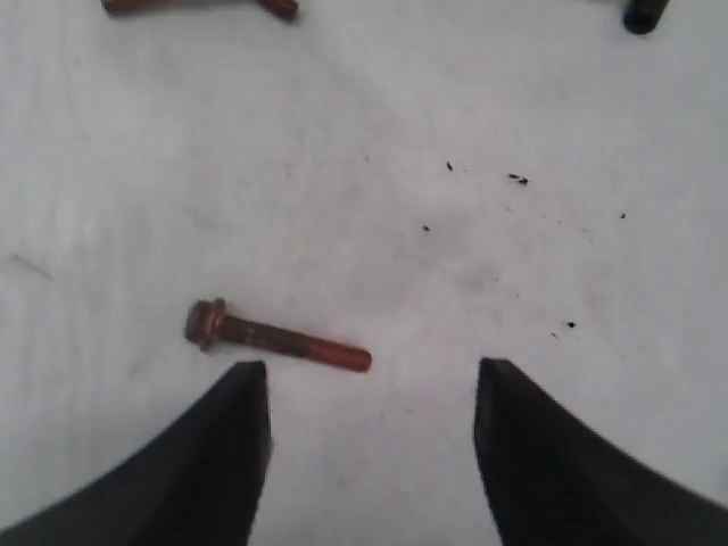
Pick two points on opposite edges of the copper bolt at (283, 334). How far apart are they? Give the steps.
True size ≈ 6.3 cm
Edges: (186, 321), (340, 342)
Size in pixels = √((340 − 186)² + (342 − 321)²) = 155 px
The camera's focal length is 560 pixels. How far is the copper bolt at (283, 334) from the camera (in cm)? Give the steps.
Depth = focal length × true size / size in pixels = 560 × 6.3 / 155 = 22.8 cm
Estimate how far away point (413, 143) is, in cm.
26.4
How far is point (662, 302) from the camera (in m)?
0.312
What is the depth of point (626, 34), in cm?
32.4
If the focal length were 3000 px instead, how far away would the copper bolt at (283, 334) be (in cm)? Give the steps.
Depth = focal length × true size / size in pixels = 3000 × 6.3 / 155 = 121.9 cm
